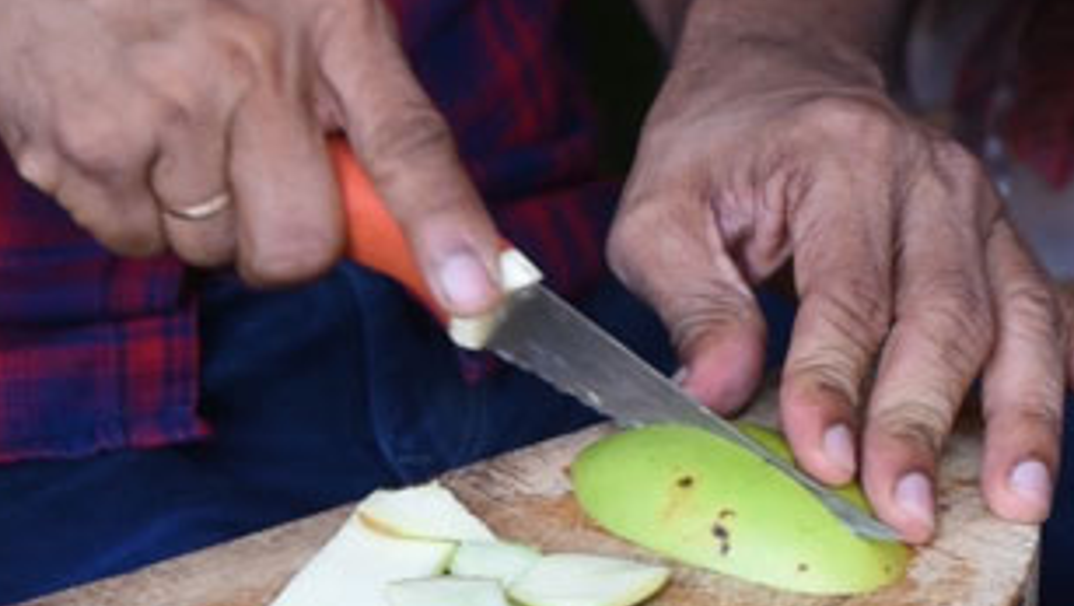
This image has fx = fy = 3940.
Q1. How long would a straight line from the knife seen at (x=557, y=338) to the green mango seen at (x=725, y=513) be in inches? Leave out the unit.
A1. 2.8

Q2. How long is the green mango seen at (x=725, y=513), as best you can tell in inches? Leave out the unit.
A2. 3.5

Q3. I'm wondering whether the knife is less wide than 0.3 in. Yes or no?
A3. No.

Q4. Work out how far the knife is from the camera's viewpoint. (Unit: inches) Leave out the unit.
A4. 41.3

